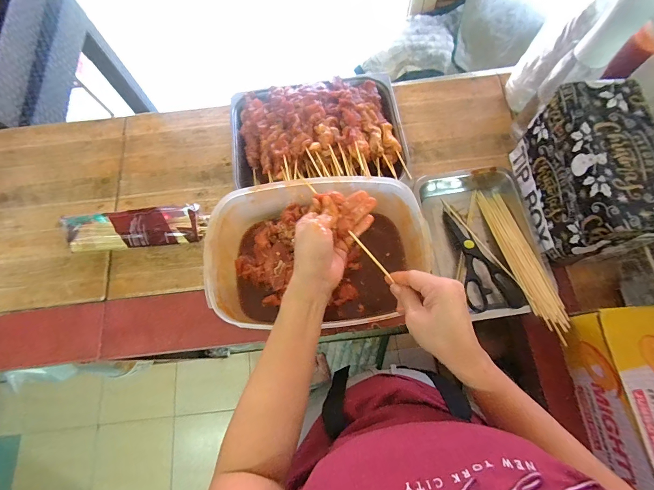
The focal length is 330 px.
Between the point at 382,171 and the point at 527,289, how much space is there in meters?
0.308

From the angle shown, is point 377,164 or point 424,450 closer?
point 424,450

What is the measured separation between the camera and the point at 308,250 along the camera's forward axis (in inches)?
14.59

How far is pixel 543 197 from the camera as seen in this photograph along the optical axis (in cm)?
53.2

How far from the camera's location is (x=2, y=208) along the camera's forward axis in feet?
2.056

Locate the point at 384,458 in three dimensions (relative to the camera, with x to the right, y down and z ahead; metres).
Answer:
(0.045, 0.167, 0.254)

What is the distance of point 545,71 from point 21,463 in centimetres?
198.1

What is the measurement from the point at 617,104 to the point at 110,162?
0.871 m

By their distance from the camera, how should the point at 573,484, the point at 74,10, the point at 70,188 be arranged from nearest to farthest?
1. the point at 573,484
2. the point at 70,188
3. the point at 74,10

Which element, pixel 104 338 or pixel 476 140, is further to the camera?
pixel 476 140

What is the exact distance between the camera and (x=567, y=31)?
50.3 cm

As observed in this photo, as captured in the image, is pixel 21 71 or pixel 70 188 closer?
pixel 70 188

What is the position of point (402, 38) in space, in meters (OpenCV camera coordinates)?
(0.244, -0.671, 1.056)

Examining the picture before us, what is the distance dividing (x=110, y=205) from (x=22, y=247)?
6.58 inches

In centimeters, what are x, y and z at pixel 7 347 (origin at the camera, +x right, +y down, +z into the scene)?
(-54.3, 17.3, 55.2)

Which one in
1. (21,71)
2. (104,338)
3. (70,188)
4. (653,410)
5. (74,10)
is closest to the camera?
(653,410)

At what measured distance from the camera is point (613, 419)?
1.418 feet

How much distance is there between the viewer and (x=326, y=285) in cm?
37.4

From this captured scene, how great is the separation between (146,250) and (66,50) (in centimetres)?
78.0

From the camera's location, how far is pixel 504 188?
0.586m

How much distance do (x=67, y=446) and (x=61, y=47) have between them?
53.10 inches

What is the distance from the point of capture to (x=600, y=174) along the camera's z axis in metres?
0.430

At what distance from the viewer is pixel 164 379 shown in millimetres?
1269
